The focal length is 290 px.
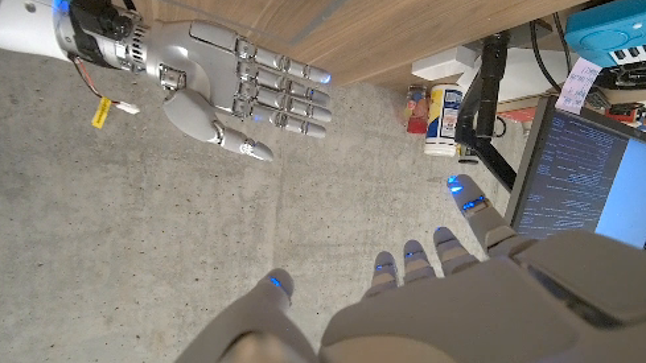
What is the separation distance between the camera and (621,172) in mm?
597

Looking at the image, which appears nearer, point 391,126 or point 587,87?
point 587,87

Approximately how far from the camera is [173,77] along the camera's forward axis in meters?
0.406

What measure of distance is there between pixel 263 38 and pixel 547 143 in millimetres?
620

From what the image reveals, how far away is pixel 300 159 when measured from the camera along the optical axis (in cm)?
97.9

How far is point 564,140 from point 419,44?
32.8cm

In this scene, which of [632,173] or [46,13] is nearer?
[46,13]

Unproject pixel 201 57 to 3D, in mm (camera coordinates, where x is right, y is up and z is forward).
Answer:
(-152, 144, 408)

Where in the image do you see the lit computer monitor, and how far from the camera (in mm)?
(604, 172), 574 mm

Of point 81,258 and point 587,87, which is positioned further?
point 81,258

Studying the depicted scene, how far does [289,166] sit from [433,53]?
1.719 ft

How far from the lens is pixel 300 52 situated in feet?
2.469

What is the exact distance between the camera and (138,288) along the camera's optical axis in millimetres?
793

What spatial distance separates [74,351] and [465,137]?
3.618 ft

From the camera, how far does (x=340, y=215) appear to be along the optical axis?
1054 millimetres

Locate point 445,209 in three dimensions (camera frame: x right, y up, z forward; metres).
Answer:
(0.581, -0.121, 1.314)

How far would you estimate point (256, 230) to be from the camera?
0.921 metres

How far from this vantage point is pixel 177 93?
1.312ft
